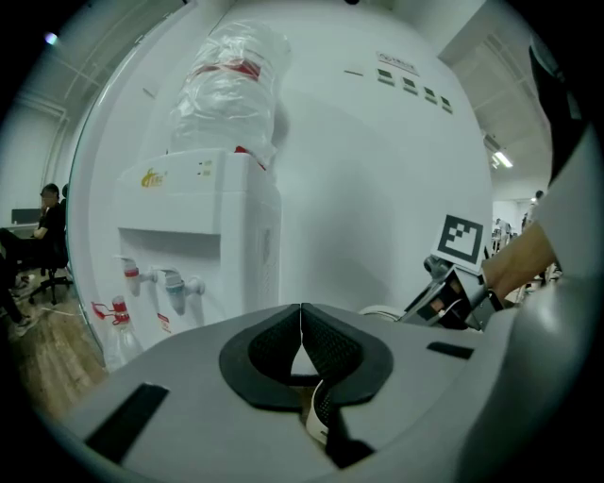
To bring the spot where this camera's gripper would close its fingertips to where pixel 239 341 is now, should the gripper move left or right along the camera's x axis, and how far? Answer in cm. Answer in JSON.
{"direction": "left", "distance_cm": 3.8}

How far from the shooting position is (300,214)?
0.415 meters

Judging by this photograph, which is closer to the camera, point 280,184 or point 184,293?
point 184,293

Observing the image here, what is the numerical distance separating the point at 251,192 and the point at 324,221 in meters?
0.292

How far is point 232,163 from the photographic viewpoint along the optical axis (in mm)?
132

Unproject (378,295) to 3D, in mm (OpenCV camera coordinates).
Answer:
(277, 196, 442)

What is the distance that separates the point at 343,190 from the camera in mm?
408

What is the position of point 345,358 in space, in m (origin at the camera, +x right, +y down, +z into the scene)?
(0.025, 0.065, 0.063)

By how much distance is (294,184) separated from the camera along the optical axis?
1.335 feet

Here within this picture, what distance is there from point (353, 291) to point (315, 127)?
54.7 centimetres

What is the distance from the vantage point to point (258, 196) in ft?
0.592

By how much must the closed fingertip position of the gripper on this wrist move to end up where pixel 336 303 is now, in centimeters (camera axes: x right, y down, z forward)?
(11.5, 15.9, 33.3)

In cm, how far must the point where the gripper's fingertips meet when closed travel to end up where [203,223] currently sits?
13.5

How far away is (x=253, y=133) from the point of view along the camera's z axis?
22.4cm

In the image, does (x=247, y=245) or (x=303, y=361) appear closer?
(x=247, y=245)

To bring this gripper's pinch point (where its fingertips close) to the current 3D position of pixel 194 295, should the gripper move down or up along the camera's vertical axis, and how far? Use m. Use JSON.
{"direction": "down", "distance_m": 0.033}

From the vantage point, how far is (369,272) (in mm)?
433

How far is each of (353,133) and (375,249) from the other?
0.389 metres

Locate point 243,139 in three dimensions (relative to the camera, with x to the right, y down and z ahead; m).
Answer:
(-0.100, -0.182, 0.217)

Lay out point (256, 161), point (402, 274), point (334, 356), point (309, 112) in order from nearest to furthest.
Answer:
point (334, 356) → point (256, 161) → point (309, 112) → point (402, 274)

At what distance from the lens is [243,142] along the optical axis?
0.220 meters

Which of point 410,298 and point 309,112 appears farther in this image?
point 410,298

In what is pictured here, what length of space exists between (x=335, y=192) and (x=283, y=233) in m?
0.198

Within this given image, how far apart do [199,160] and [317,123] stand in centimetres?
42.4

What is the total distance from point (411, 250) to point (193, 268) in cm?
59.8

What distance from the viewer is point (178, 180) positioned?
0.131 metres

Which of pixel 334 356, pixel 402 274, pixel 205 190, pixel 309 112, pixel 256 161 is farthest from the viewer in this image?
pixel 402 274
